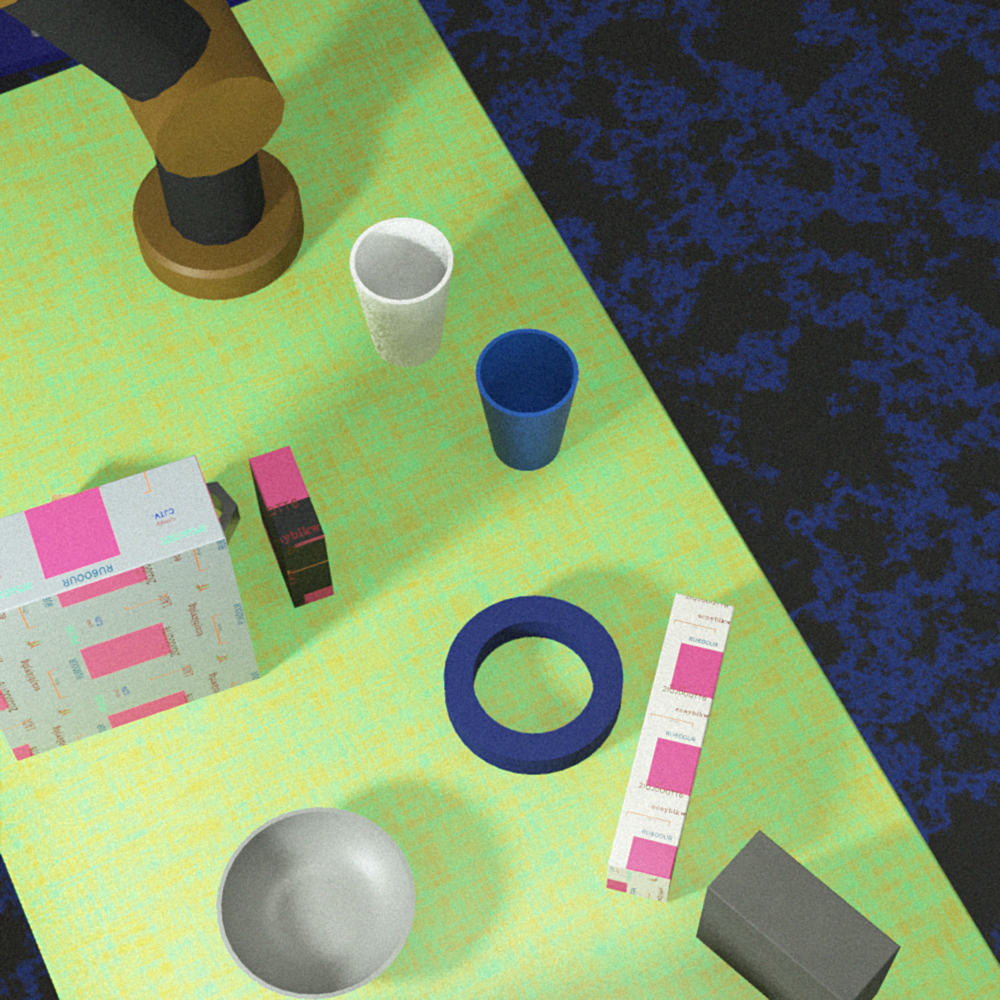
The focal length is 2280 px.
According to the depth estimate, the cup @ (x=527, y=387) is 1.52 meters from the camera.
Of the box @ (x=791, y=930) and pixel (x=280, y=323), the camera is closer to the box @ (x=791, y=930).
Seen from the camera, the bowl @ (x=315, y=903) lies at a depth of 1.38 meters.
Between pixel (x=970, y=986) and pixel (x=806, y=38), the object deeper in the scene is pixel (x=806, y=38).
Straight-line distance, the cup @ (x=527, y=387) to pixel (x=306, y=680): 0.24 meters.
